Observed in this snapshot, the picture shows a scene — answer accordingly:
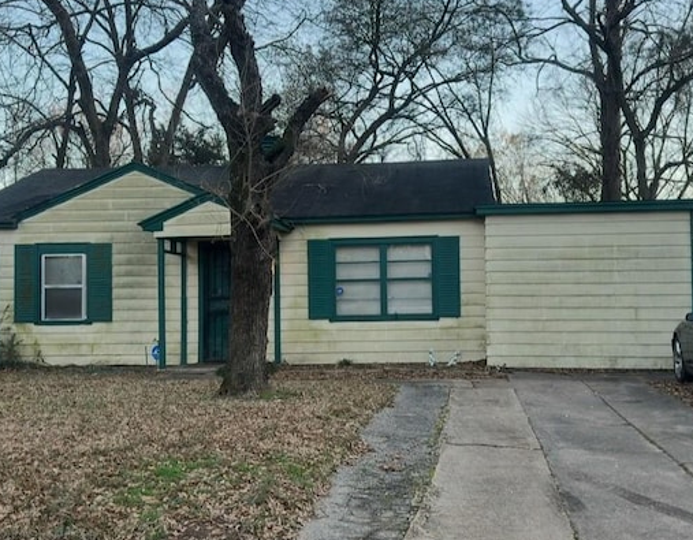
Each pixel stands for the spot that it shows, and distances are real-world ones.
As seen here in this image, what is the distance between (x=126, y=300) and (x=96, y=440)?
303 inches

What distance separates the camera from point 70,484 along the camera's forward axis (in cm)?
555

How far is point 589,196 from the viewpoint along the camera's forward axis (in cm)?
3174

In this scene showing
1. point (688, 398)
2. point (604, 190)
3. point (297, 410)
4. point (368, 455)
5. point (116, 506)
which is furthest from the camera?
point (604, 190)

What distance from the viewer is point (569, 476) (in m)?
6.40

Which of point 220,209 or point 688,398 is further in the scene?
point 220,209

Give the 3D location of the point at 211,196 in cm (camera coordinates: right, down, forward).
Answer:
(-232, -127, 1332)

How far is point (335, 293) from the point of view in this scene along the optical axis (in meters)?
14.2

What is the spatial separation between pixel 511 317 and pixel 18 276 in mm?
9132

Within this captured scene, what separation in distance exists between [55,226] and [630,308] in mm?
10494

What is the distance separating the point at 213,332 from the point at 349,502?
31.0ft

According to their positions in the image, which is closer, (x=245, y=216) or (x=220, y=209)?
(x=245, y=216)

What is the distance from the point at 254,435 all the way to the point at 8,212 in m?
9.98

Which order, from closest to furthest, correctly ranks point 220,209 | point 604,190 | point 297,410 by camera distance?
point 297,410
point 220,209
point 604,190

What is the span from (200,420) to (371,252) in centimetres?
681

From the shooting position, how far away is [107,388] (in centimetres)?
1097

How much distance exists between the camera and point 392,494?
229 inches

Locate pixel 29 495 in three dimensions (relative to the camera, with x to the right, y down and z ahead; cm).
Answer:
(-221, 157, 534)

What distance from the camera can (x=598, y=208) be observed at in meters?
13.4

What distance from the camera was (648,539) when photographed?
16.0 feet

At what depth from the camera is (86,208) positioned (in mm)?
14593

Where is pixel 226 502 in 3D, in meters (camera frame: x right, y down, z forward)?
(-0.82, 1.58, 5.26)

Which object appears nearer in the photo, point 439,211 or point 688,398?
point 688,398
